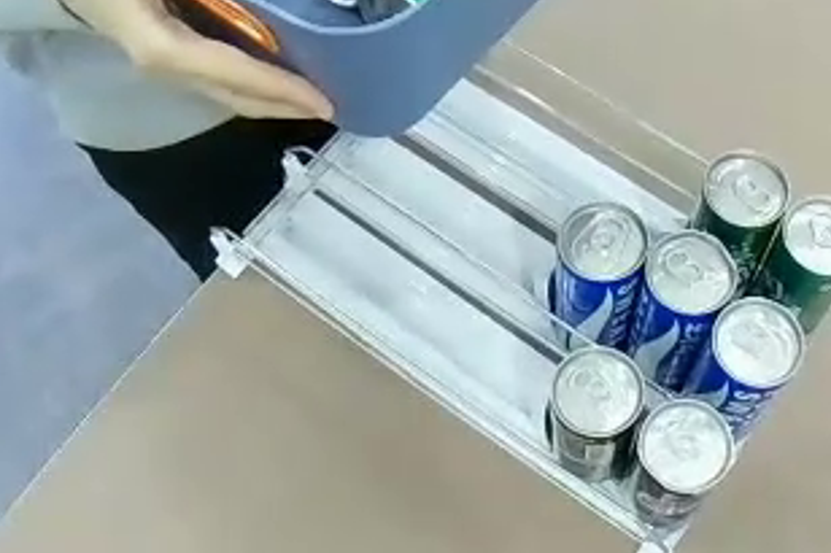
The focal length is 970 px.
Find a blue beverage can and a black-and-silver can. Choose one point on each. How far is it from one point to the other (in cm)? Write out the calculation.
Blue beverage can: at (686, 284), depth ~ 53.1 cm
Black-and-silver can: at (592, 411), depth ~ 52.1 cm
Offset in the image plane ~ 8.6 cm
Depth offset = 53.1 - 52.1 = 1.0 cm
Distance = sqrt(offset in the image plane**2 + depth offset**2) = sqrt(8.6**2 + 1.0**2) = 8.7 cm
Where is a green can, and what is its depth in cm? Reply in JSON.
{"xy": [818, 249], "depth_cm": 53.9}
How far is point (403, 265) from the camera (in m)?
0.68
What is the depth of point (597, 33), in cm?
76.7
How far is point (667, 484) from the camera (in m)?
0.51
